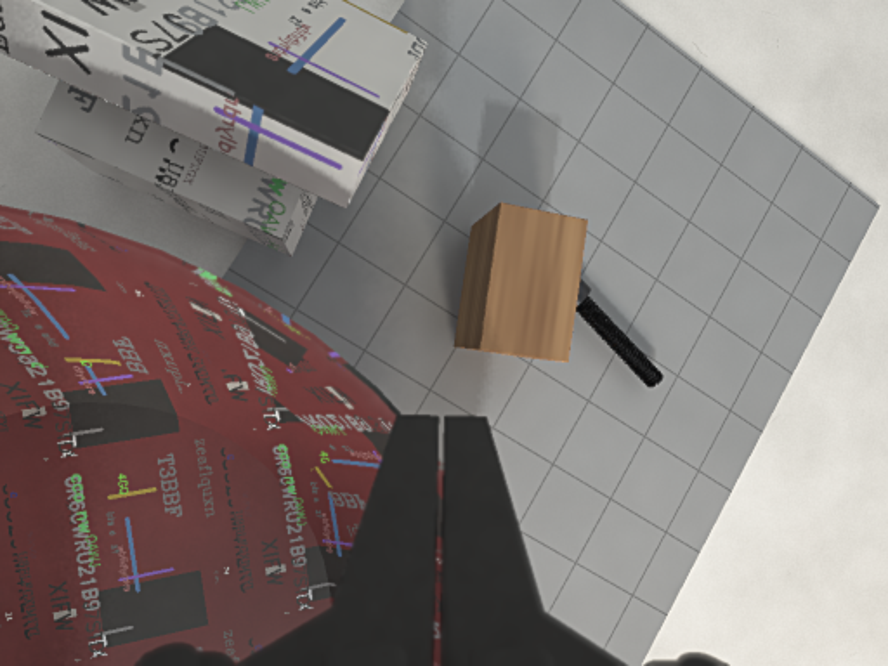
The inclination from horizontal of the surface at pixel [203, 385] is 49°.
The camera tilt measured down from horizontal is 79°.
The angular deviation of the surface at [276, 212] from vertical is 90°.
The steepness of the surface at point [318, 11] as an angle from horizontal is 41°.
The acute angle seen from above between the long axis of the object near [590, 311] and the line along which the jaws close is 43°.
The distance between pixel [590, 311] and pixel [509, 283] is 0.051 m.
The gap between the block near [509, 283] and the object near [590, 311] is 0.005 m.
